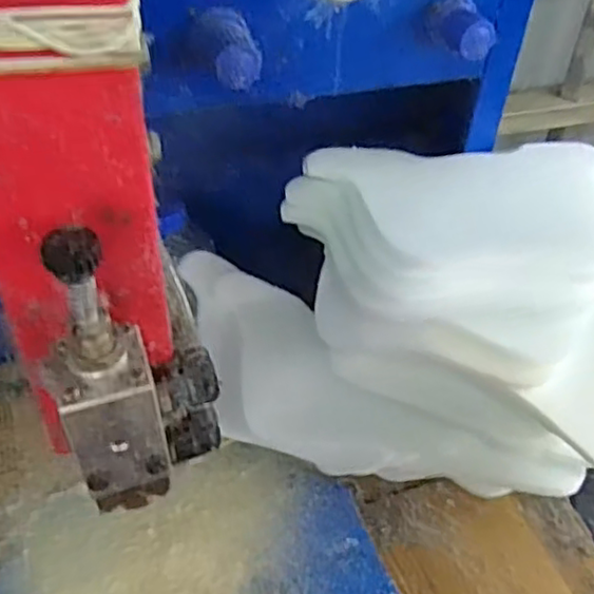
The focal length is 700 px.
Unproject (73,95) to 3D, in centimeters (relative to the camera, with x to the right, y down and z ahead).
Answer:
(-6.8, -6.2, 21.8)

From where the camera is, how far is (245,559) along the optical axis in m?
0.54

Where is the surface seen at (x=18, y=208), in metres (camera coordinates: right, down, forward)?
(-0.092, -0.030, 0.237)

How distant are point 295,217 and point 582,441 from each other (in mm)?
265

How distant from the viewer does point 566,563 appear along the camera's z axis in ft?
1.82

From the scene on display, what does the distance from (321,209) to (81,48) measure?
0.34 metres

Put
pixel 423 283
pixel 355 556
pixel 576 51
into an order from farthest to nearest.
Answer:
pixel 576 51, pixel 355 556, pixel 423 283

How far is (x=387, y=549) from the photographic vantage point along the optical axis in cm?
55.0

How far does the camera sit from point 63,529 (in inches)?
21.81

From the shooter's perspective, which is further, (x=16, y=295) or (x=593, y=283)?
(x=593, y=283)

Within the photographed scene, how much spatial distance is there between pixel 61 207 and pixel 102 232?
0.02 m

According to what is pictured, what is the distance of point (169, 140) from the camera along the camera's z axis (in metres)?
0.58

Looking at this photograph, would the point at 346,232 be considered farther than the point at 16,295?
Yes

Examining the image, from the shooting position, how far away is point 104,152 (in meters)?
0.23

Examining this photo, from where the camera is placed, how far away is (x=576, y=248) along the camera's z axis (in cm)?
52.0

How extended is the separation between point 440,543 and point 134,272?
1.301 feet

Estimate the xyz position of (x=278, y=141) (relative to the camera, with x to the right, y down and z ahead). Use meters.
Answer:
(-0.016, -0.136, 0.613)

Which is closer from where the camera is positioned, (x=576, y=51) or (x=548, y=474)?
(x=548, y=474)

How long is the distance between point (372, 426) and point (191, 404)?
281mm

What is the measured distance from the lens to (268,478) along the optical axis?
587 mm

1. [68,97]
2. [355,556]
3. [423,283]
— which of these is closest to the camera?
[68,97]

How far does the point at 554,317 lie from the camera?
497 millimetres

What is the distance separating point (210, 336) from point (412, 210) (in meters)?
0.19
